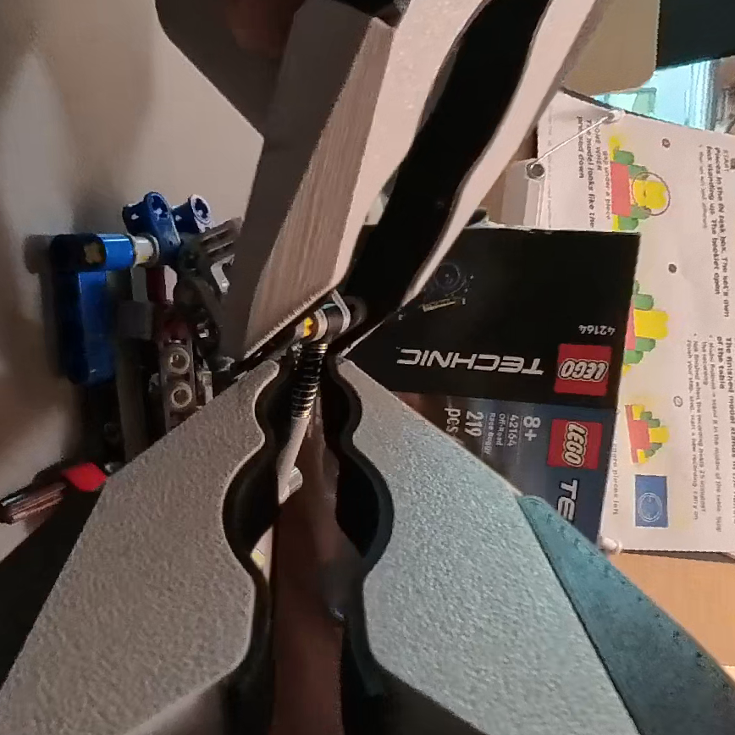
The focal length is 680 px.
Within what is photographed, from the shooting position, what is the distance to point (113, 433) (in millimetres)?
153

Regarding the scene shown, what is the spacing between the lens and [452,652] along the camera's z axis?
0.233 ft

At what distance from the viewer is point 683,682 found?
7.0 cm

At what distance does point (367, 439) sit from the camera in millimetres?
106

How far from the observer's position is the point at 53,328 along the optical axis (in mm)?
140

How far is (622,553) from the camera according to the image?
1.363 feet

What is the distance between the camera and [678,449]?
44.0 centimetres

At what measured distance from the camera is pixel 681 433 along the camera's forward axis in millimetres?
443

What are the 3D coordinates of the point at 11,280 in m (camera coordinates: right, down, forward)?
(-0.068, -0.015, 0.126)

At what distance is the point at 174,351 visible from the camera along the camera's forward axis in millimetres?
149
